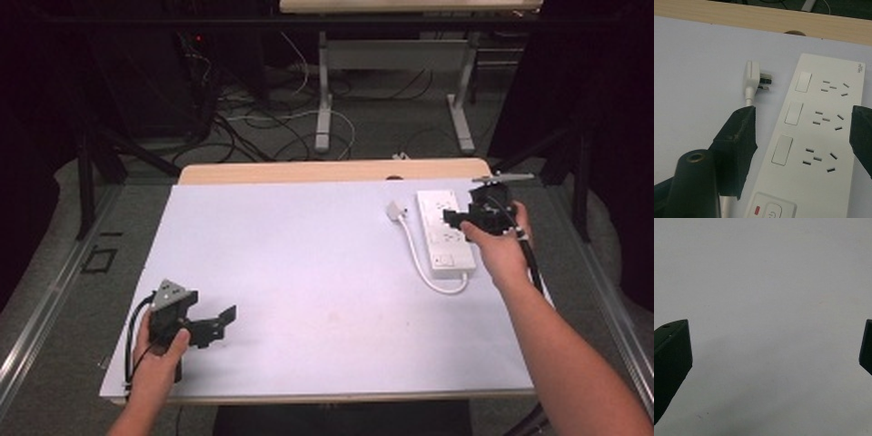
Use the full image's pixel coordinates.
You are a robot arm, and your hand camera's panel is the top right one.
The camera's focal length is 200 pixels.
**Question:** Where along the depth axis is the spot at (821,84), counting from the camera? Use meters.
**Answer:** 0.229 meters

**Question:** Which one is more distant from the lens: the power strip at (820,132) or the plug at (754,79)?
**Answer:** the plug

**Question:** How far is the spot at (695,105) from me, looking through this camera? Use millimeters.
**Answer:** 275 millimeters

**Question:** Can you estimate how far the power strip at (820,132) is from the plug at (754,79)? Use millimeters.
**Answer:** 100 millimeters

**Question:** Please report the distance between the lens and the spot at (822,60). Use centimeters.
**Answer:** 24.9 centimeters

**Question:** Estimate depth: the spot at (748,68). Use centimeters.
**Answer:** 24.6 centimeters

